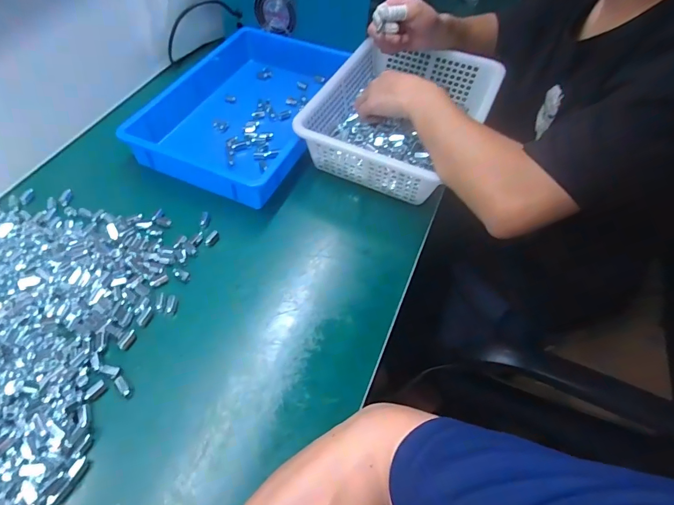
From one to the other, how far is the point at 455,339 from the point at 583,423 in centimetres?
22.5

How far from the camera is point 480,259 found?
0.70 meters

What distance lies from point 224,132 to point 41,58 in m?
0.32

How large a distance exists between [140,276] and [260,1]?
54.8 centimetres

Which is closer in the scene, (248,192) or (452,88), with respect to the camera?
(248,192)

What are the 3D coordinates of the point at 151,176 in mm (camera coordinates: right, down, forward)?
(-343, -141, 711)

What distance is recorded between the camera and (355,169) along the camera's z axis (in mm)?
586

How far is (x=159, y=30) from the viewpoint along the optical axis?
2.289 feet

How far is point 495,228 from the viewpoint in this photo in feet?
1.51

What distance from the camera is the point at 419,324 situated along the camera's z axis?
809 mm

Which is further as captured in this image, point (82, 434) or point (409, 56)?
point (409, 56)

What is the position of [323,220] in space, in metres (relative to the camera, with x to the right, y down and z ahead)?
(-0.021, -0.047, 0.599)

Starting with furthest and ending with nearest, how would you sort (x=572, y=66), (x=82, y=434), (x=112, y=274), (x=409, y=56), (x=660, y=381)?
(x=660, y=381) > (x=409, y=56) > (x=572, y=66) > (x=112, y=274) > (x=82, y=434)

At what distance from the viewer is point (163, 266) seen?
494 mm

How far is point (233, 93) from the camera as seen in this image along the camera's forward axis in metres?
0.72

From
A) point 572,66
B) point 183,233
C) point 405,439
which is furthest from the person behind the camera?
point 572,66

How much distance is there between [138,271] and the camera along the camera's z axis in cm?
48.2

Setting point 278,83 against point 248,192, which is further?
point 278,83

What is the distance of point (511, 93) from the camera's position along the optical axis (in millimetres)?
792

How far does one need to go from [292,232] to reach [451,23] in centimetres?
41.9

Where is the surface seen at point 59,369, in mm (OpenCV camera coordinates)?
(-288, 121, 392)

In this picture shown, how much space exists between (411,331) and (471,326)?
0.408 ft

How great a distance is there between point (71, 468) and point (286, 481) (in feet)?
0.67
